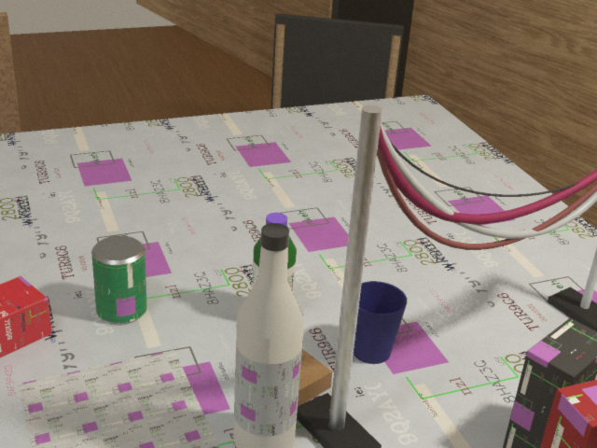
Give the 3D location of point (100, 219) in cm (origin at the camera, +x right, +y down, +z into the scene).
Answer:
(-34.5, -0.7, 146.9)

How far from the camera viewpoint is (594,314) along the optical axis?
1290 mm

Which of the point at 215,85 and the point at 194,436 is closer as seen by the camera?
the point at 194,436

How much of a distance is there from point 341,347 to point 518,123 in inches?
101.44

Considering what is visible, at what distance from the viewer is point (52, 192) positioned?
60.63 inches

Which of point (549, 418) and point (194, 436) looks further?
point (194, 436)

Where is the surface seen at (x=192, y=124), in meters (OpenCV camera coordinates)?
(-0.230, -0.215, 1.832)

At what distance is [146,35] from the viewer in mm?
5084

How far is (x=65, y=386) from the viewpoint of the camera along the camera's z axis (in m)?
1.104

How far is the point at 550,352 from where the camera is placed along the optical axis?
97.7cm

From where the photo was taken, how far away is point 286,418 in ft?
3.256

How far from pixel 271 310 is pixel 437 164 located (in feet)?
2.967

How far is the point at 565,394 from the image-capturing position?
0.906 meters

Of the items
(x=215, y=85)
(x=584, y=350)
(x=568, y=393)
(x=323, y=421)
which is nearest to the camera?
(x=568, y=393)

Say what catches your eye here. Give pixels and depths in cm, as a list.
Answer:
- bottle (269,351): 92.9 cm

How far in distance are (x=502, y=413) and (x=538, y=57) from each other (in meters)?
2.352

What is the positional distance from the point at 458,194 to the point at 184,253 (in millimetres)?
560

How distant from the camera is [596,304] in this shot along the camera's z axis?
1.312 metres
